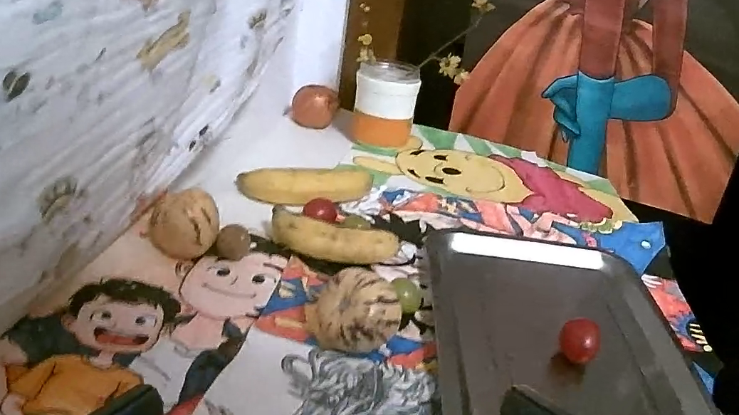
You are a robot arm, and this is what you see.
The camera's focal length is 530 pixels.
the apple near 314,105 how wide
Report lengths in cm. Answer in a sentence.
The true width of the apple near 314,105 is 6.4 cm.
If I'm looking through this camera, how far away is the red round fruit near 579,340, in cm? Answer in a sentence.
The red round fruit near 579,340 has a depth from the camera of 33.6 cm.
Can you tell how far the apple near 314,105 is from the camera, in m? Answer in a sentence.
Seen from the camera, the apple near 314,105 lies at a depth of 0.704 m.
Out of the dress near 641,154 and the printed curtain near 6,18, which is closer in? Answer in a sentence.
When the dress near 641,154 and the printed curtain near 6,18 are compared by distance to the camera, the closer is the printed curtain.
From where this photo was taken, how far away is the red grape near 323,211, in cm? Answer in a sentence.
The z-distance from the camera to the red grape near 323,211 is 46.4 cm.
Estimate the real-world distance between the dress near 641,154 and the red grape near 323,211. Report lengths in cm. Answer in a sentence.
The dress near 641,154 and the red grape near 323,211 are 75.8 cm apart.
